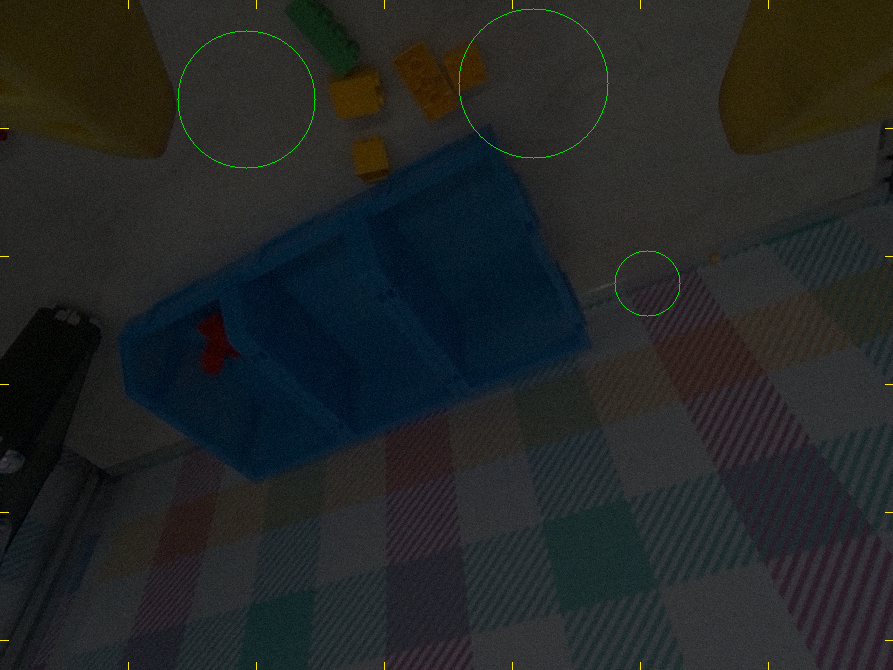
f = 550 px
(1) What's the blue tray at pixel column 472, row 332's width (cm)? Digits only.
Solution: 24.9
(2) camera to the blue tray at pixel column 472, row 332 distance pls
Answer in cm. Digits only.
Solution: 66.5
